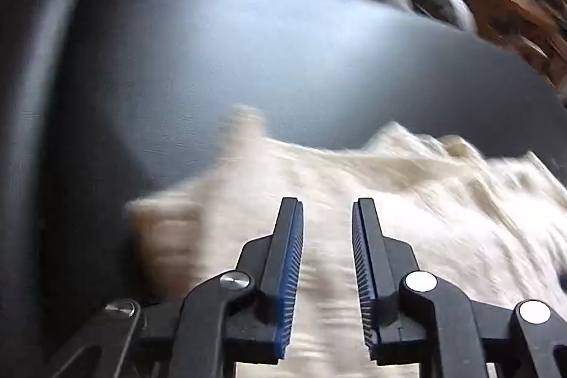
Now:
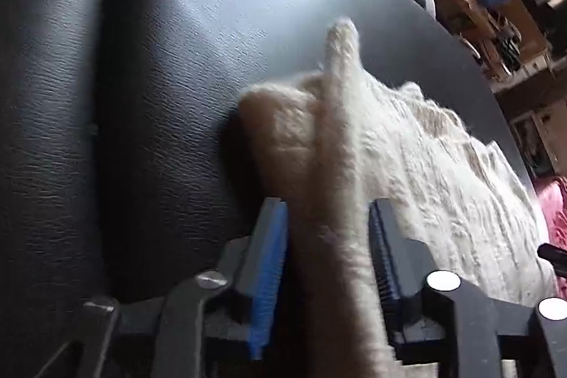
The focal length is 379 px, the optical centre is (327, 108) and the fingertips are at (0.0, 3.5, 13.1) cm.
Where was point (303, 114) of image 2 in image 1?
[178, 223]
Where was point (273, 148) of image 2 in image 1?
[152, 261]
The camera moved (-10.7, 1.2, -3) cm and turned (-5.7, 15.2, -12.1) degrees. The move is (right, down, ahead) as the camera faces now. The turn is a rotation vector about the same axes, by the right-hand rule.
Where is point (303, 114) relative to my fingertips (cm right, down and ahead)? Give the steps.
Same point in image 1: (178, 223)
Lens distortion: noticeable, but triangulation still works here
With the camera's turn undone = (178, 223) rotated by (5.7, -15.2, 12.1) degrees = (30, 149)
Disparity in x = 30 - 303 = -273 px
Pixels from centre = 30 - 327 = -297 px
Depth = (focal length * move right - pixels from centre * move ahead) / disparity = (379 * (-10.7) - (-297) * (-3)) / (-273) = (-4055.3 - 891) / (-273) = -4946.3 / (-273) = 18.1 cm
Right of the camera = (x - centre x) * depth / focal length = (303 - 327) * 18.1 / 379 = -1.1 cm
Down from the camera = (y - centre y) * depth / focal length = (114 - 108) * 18.1 / 379 = 0.3 cm
Offset = (right, down, depth) - fingertips = (-1.1, 0.3, 18.1) - (0.0, 3.5, 13.1) = (-1.1, -3.2, 5.0) cm
Between the fingers? no
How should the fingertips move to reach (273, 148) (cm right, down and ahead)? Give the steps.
Same point in image 1: (152, 261)
Lens distortion: too large to triangulate
Depth by eye ≈ 16.4 cm
Right of the camera = (x - centre x) * depth / focal length = (273 - 327) * 16.4 / 379 = -2.3 cm
Down from the camera = (y - centre y) * depth / focal length = (148 - 108) * 16.4 / 379 = 1.7 cm
Offset = (right, down, depth) - fingertips = (-2.3, 1.7, 16.4) - (0.0, 3.5, 13.1) = (-2.3, -1.8, 3.3) cm
Between the fingers? no
